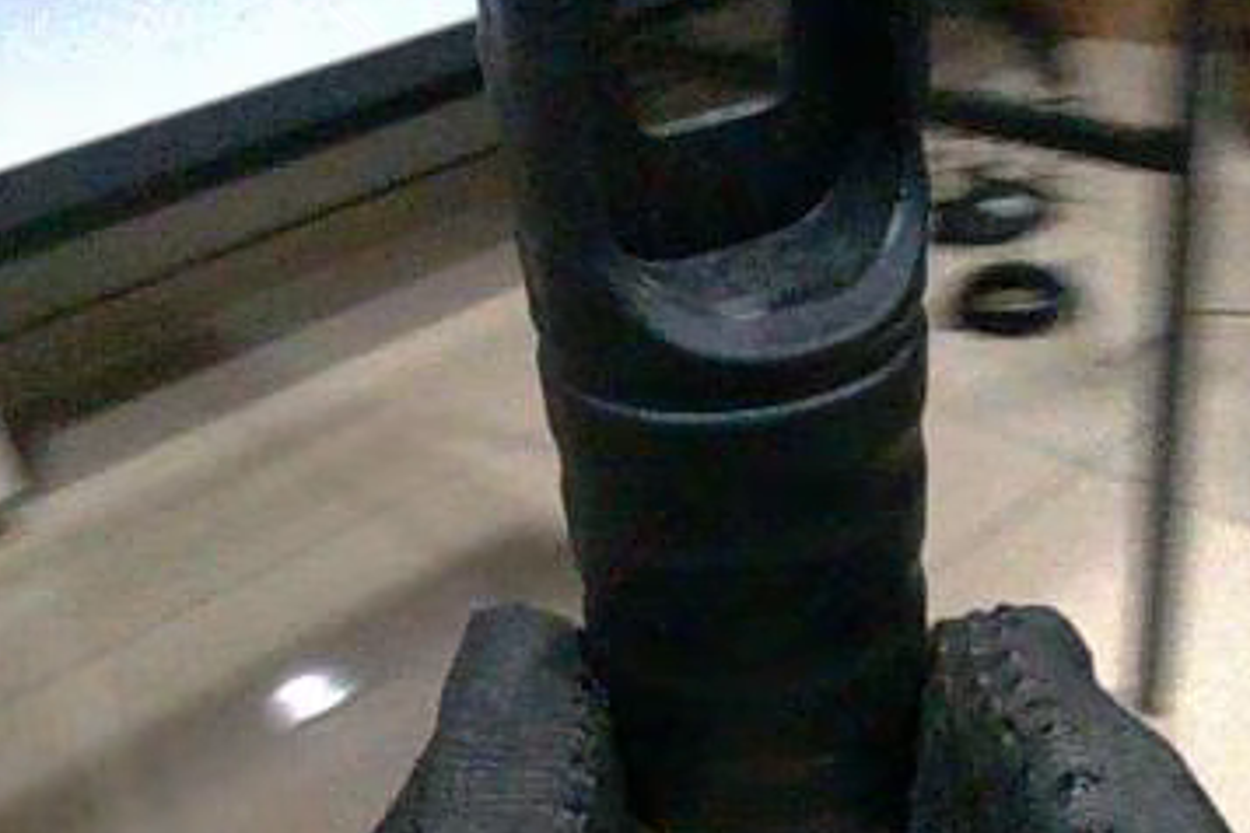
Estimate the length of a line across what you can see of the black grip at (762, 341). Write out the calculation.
True size ≈ 2.2 cm
Edge pixels: (538, 343), (926, 340)
Size in the image = √((926 - 538)² + (343 - 340)²) = 388 px
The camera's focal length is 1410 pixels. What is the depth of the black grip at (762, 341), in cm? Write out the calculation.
Depth = focal length · true size / size in the image = 1410 · 2.2 / 388 = 8.0 cm
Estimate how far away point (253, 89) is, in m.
0.486
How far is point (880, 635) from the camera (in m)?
0.090
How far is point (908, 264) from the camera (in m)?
0.080
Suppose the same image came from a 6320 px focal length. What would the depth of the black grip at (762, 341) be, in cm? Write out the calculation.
Depth = focal length · true size / size in the image = 6320 · 2.2 / 388 = 35.8 cm
